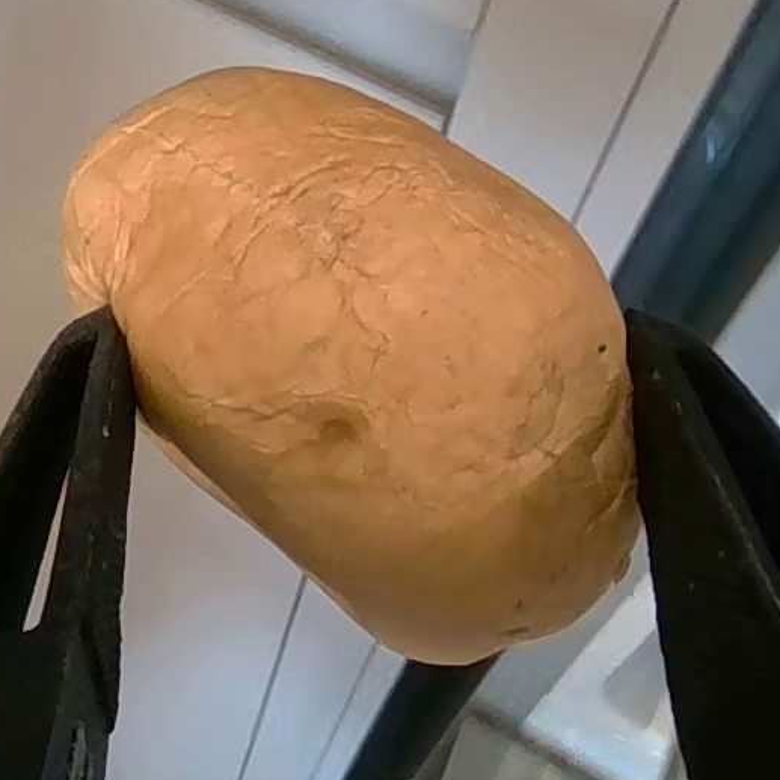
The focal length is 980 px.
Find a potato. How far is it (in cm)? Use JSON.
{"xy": [359, 296], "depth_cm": 10.2}
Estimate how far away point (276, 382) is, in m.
0.103
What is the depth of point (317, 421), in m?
0.103
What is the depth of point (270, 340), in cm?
10.4
